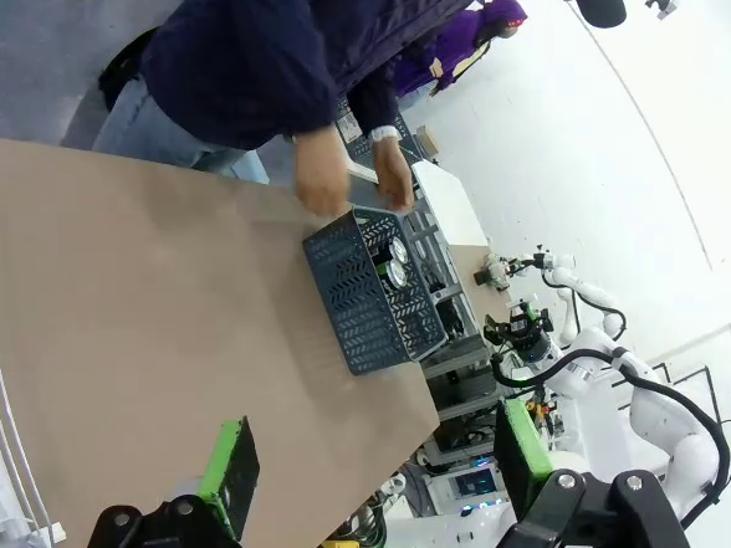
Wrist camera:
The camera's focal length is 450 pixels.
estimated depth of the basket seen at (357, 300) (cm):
79.0
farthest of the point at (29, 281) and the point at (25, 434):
point at (29, 281)
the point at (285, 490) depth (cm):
56.1
